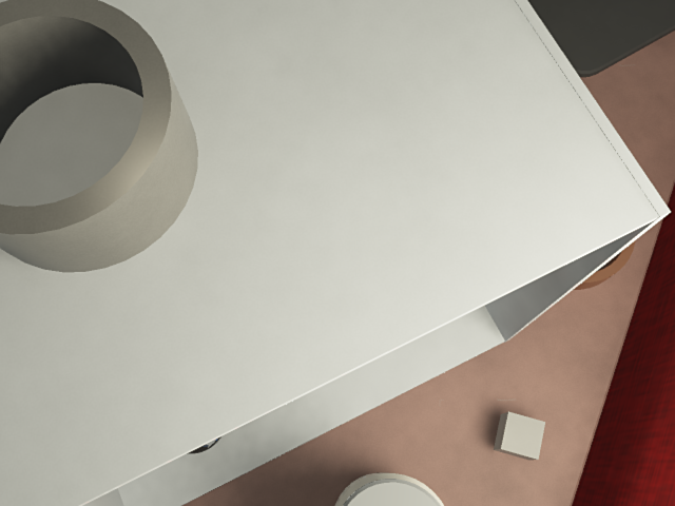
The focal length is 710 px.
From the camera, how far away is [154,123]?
25.0cm

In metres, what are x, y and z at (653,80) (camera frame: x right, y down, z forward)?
(0.286, -0.156, 0.641)

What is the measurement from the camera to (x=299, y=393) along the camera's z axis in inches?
10.60

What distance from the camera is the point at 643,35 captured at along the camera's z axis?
25.33 inches

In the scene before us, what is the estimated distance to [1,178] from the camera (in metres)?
0.30

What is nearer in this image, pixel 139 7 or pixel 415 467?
pixel 139 7

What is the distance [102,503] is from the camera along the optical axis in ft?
1.61

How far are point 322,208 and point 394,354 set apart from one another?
29.6 centimetres

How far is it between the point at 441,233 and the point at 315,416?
30.3 cm

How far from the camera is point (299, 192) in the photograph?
0.29m

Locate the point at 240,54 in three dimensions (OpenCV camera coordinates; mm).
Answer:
(-43, -88, 313)

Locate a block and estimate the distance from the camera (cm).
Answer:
[519, 435], 52.4 cm

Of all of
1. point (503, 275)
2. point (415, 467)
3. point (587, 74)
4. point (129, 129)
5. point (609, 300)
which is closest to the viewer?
point (503, 275)

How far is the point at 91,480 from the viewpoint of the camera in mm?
261

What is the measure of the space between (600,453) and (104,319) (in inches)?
20.51

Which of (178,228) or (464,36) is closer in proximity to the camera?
(178,228)

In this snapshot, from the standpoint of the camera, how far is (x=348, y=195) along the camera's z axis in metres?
0.29

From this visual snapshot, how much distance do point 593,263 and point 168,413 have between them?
0.22m
